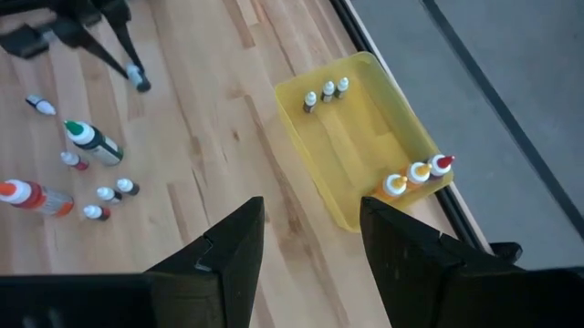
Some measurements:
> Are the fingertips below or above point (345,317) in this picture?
above
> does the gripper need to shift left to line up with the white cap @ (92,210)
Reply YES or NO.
YES
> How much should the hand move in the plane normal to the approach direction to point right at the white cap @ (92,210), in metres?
0.283 metres to the left; 0.149 metres down
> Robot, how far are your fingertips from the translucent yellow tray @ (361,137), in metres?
0.429 metres
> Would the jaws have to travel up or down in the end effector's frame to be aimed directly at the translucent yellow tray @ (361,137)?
down
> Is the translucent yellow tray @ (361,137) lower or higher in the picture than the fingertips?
higher
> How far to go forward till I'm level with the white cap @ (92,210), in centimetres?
26.0 centimetres
